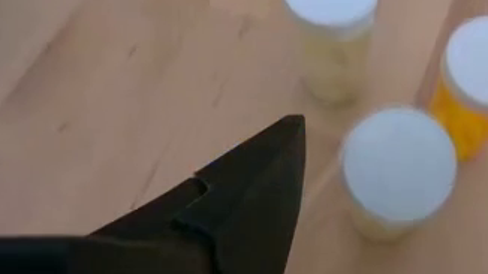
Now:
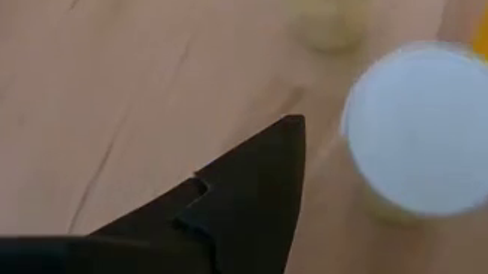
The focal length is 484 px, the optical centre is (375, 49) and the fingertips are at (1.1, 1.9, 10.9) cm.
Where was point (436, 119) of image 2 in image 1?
[404, 157]
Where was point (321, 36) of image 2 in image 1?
[327, 92]
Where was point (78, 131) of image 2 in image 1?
[129, 156]
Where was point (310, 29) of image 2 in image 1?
[319, 86]
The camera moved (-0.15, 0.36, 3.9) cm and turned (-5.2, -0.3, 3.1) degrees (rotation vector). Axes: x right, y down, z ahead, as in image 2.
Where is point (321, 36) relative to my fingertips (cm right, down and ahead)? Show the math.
In image 1: (327, 92)
Lens distortion: small, but there's too little parallax to triangulate reliably
Estimated depth ≈ 13.2 cm
Right of the camera = (x − centre x) × depth / focal length = (321 − 375) × 13.2 / 484 = -1.5 cm
Down from the camera = (y − centre y) × depth / focal length = (36 − 49) × 13.2 / 484 = -0.4 cm
From the fingertips = (right, down, depth) − fingertips = (-1.5, -0.4, 13.2) − (1.1, 1.9, 10.9) = (-2.6, -2.3, 2.3) cm
If I closed now, would that point be between the fingertips? no
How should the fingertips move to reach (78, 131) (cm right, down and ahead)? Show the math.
In image 1: (129, 156)
Lens distortion: small
Corrected for the turn = (129, 156) rotated by (5.2, 0.3, -3.1) degrees = (141, 123)
Parallax in x = 141 − 78 = 63 px
Pixels from centre = 141 − 375 = -234 px
Depth = (focal length × move right − pixels from centre × move ahead) / parallax = (484 × (-0.15) − (-234) × 3.9) / 63 = (-72.6 − (-912.6)) / 63 = 840 / 63 = 13.3 cm
Right of the camera = (x − centre x) × depth / focal length = (78 − 375) × 13.3 / 484 = -8.2 cm
Down from the camera = (y − centre y) × depth / focal length = (131 − 49) × 13.3 / 484 = 2.3 cm
From the fingertips = (right, down, depth) − fingertips = (-8.2, 2.3, 13.3) − (1.1, 1.9, 10.9) = (-9.3, 0.4, 2.4) cm
If I closed now, would that point be between the fingertips? no
